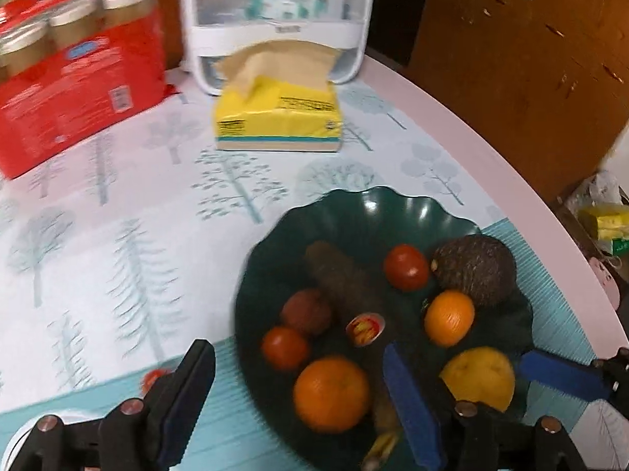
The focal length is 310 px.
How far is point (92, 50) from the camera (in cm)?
24.1
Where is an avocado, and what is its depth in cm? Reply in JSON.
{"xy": [475, 268], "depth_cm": 19.6}
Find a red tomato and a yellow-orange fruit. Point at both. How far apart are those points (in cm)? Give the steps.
Red tomato: at (405, 266), depth ≈ 22.5 cm
Yellow-orange fruit: at (479, 376), depth ≈ 15.7 cm
Gap across the image ≈ 7.2 cm
Depth gap = 22.5 − 15.7 = 6.8 cm
Straight-line distance = √(gap across the image² + depth gap²) = √(7.2² + 6.8²) = 9.9 cm
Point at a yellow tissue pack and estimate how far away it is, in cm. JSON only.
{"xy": [277, 109], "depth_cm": 28.3}
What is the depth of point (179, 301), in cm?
22.7
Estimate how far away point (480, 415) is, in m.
0.068
